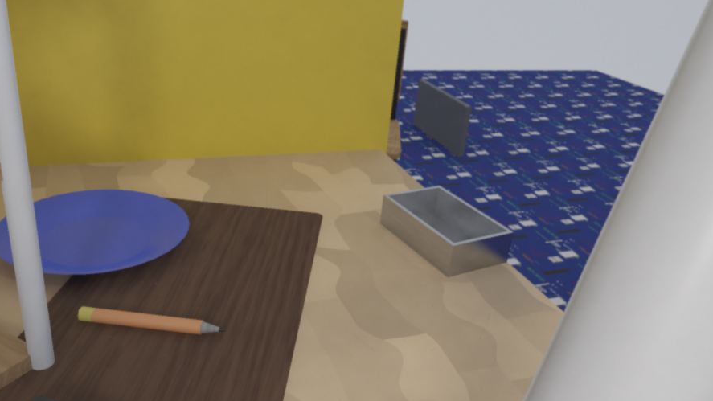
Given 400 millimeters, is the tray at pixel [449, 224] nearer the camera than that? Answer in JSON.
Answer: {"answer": false}
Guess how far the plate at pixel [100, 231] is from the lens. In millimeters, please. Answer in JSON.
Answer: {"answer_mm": 776}
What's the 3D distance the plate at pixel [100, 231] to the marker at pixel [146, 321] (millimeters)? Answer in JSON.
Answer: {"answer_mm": 216}
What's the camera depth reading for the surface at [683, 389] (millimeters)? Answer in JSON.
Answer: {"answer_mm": 193}
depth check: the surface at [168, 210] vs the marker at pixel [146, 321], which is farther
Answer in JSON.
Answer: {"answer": "surface at [168, 210]"}
